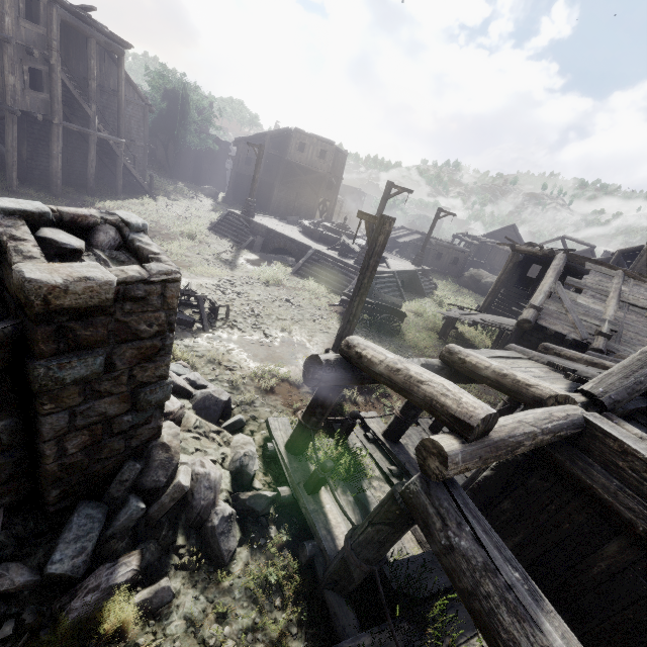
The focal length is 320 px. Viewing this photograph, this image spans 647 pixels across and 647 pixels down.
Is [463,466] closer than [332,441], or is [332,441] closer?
[463,466]

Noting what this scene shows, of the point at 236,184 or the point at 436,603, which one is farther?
the point at 236,184

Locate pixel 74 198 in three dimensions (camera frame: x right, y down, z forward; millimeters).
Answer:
(-15286, -7658, 19844)

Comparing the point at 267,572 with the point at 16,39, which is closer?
the point at 267,572

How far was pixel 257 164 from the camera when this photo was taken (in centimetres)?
2217

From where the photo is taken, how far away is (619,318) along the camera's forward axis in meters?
13.5

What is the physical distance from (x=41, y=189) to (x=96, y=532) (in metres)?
23.2

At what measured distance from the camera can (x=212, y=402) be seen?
247 inches

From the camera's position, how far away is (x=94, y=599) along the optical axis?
333 centimetres

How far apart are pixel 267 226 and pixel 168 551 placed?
1971cm

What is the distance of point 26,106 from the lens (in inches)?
643

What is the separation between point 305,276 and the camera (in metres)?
18.7

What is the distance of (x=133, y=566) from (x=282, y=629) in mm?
1902

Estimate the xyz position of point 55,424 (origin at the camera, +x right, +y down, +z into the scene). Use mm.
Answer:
(-2688, 1008, 3240)

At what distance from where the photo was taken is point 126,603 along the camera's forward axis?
339 centimetres

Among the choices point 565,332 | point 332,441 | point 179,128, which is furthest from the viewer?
point 179,128

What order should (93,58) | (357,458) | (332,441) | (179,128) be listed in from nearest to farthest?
(357,458) < (332,441) < (93,58) < (179,128)

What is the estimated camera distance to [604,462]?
377 cm

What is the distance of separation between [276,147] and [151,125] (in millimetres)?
14275

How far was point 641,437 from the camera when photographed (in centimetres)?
386

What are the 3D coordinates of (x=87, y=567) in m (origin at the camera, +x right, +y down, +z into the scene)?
(-2.56, 2.65, 3.51)

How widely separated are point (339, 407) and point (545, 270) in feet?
65.0

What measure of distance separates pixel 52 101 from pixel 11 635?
932 inches
